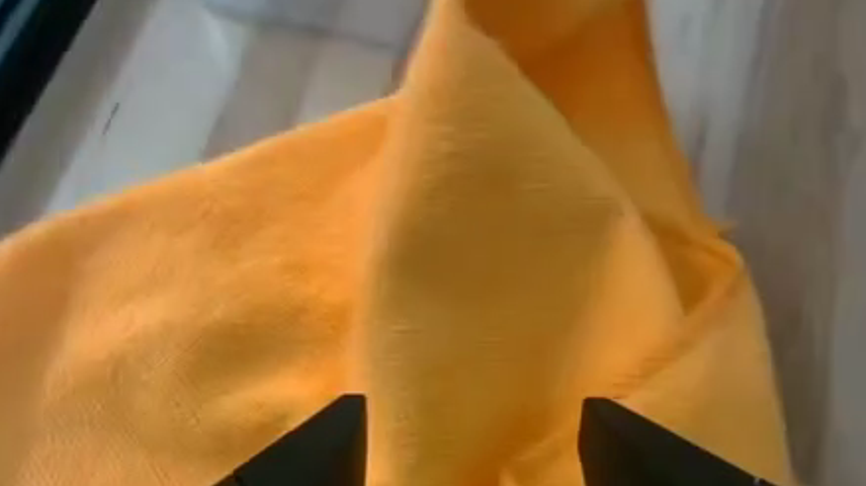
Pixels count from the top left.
Euclidean distance to the orange towel seen at [483, 313] from fingertips	50 mm
